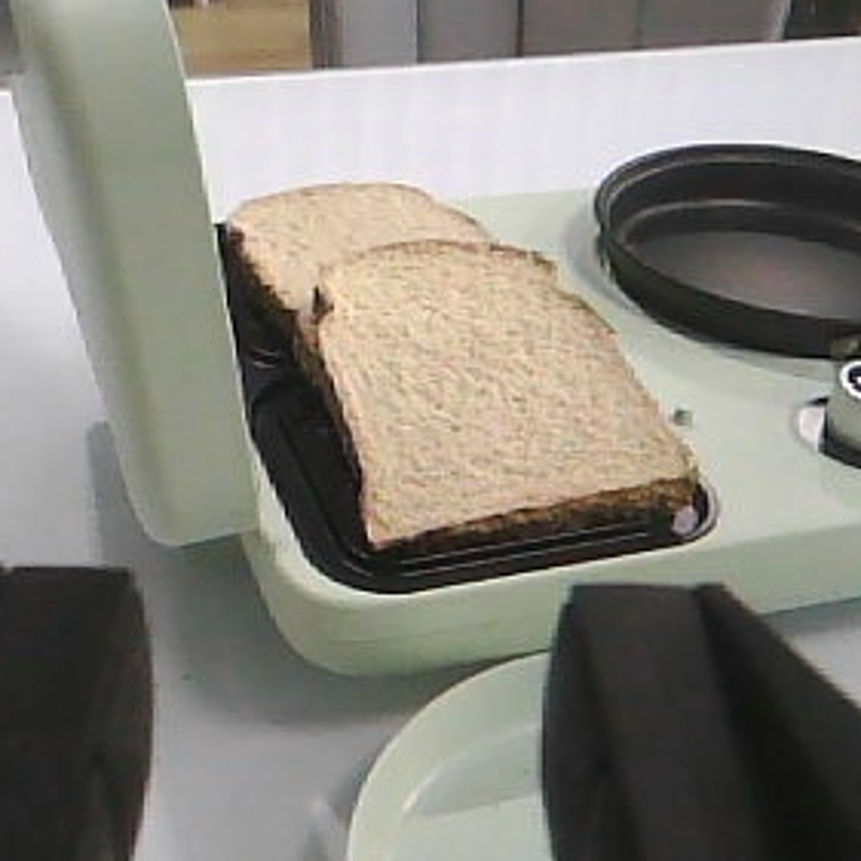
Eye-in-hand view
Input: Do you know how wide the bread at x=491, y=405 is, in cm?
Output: Best guess: 10.4 centimetres.
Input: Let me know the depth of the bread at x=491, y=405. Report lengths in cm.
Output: It's about 49.3 centimetres away.
